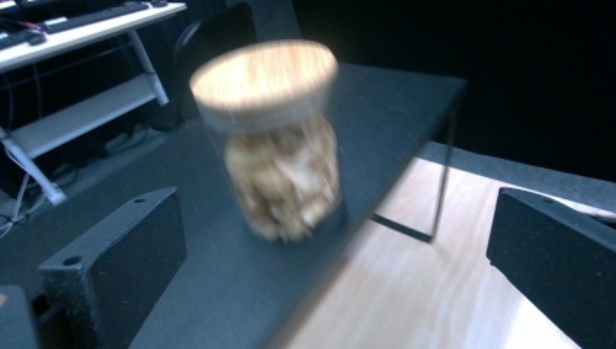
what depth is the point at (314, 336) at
13.2 inches
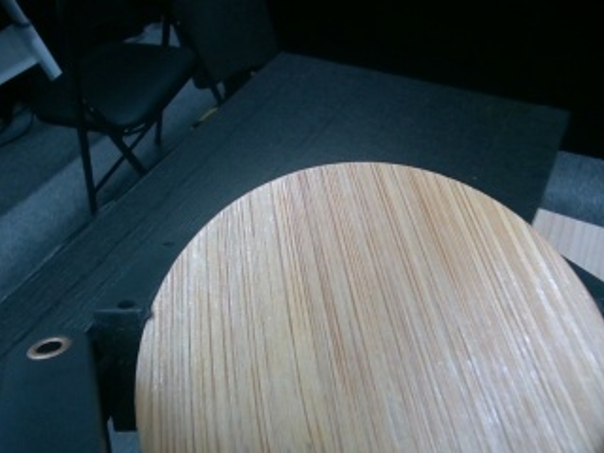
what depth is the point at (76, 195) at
66.2 inches
